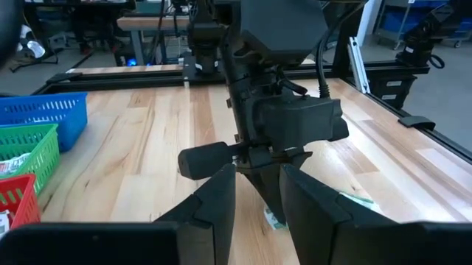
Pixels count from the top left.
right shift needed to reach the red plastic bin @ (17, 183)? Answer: no
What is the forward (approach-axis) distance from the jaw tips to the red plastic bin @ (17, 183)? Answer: 10.6 cm
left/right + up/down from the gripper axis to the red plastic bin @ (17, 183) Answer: left 22.8 cm, down 7.0 cm
